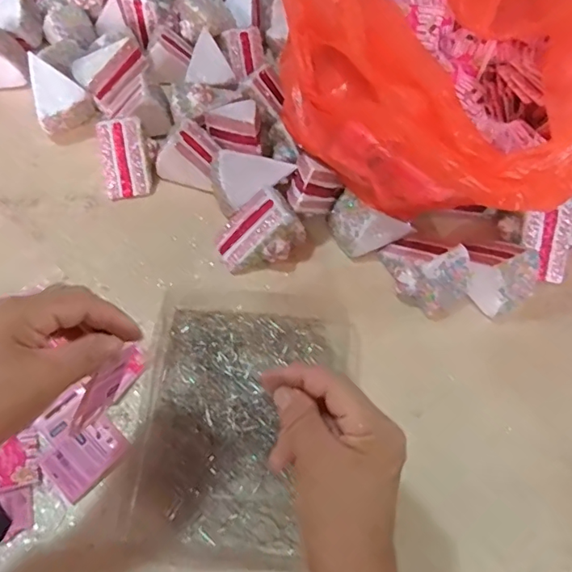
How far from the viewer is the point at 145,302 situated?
0.52 meters

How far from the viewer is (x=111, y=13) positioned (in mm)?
711

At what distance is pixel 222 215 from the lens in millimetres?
579

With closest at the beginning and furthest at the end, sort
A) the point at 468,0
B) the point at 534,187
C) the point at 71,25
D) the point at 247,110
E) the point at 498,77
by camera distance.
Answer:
the point at 534,187 → the point at 468,0 → the point at 498,77 → the point at 247,110 → the point at 71,25

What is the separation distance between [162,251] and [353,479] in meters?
0.36

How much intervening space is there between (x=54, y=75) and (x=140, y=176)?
178mm

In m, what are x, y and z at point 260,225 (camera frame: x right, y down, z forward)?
(-0.028, -0.066, 0.531)

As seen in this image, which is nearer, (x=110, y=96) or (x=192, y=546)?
(x=192, y=546)

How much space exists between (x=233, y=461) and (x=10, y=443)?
19.0cm

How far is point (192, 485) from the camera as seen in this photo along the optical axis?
43.9 centimetres

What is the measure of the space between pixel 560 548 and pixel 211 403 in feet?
0.98

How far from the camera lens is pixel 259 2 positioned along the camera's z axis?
2.451 ft

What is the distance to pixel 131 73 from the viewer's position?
65.8cm

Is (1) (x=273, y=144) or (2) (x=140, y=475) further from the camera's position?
(1) (x=273, y=144)

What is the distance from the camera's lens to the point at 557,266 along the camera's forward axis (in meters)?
0.56

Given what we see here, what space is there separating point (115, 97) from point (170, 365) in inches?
15.09

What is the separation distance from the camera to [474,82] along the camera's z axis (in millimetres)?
561

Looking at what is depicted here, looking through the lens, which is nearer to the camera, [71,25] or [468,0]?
[468,0]

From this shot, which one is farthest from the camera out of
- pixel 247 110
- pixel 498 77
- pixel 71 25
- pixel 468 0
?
pixel 71 25

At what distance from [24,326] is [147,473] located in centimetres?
21.2

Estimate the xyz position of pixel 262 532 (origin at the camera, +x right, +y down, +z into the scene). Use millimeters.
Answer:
(-19, 191, 425)

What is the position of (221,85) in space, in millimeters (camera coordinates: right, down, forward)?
(-85, -264, 642)

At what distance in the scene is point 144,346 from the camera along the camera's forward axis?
0.49m
